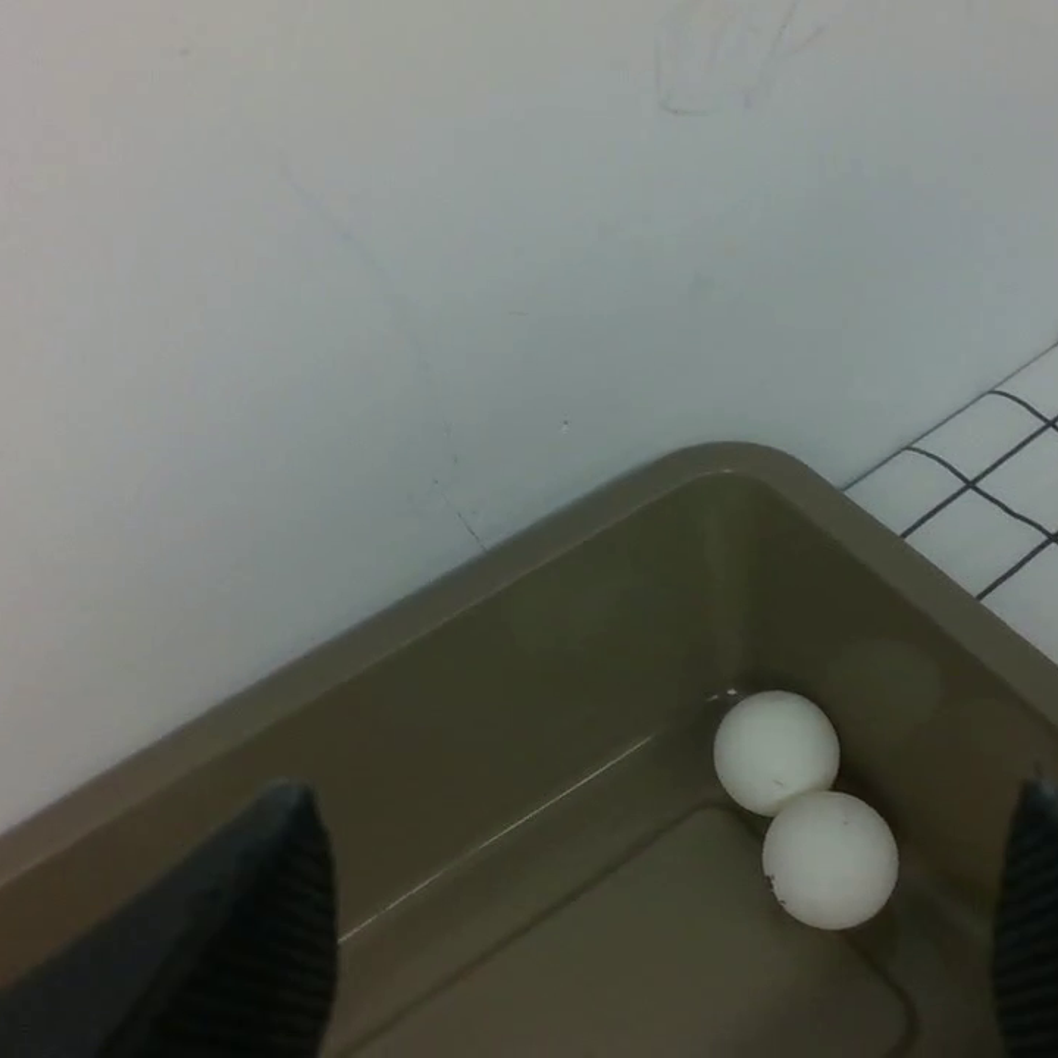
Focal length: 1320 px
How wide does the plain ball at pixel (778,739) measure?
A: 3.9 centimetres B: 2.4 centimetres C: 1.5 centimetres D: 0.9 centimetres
A

